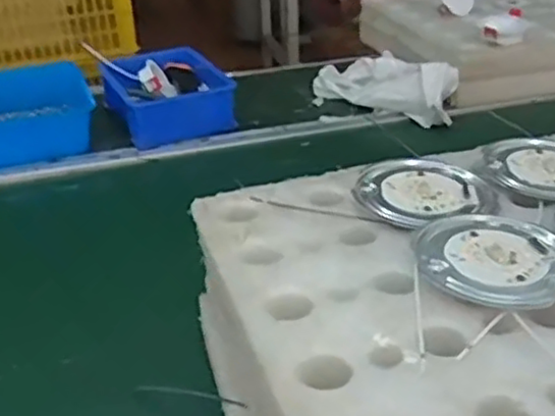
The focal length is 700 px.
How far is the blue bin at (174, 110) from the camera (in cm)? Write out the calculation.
Edges: (109, 107), (235, 82)
Actual size ≈ 18.5 cm
Apparent size = √((235 - 109)² + (107 - 82)²) = 128 px
Depth = focal length × actual size / apparent size = 700 × 18.5 / 128 = 101.2 cm
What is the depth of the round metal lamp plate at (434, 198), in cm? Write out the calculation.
Edges: (352, 193), (496, 193)
Actual size ≈ 11.0 cm
Apparent size = 496 - 352 = 144 px
Depth = focal length × actual size / apparent size = 700 × 11.0 / 144 = 53.5 cm
